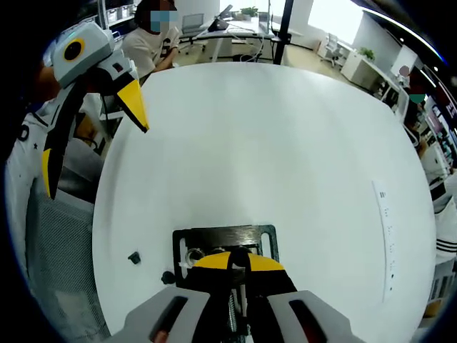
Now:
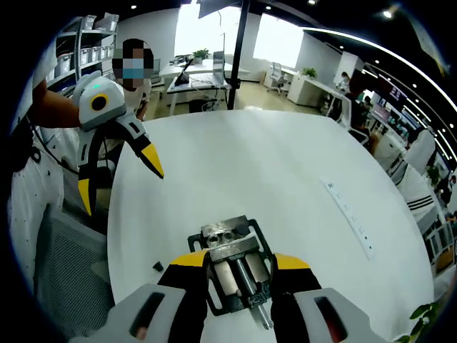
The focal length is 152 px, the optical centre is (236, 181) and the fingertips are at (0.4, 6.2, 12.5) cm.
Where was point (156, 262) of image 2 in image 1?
[133, 252]
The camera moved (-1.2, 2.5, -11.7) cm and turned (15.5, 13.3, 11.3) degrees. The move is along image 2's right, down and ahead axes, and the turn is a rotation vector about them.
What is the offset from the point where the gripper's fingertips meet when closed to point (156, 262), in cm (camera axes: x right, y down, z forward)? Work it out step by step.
In image 1: (133, 252)
Lens distortion: too large to triangulate
Estimated depth ≈ 21.2 cm
Right of the camera ≈ -14.1 cm
Down from the camera ≈ 14.3 cm
Offset = (right, down, depth) - fingertips = (-14.1, 14.3, 21.2) - (0.4, 6.2, 12.5) = (-14.5, 8.1, 8.7) cm
Would closing now pinch that exact spot? no
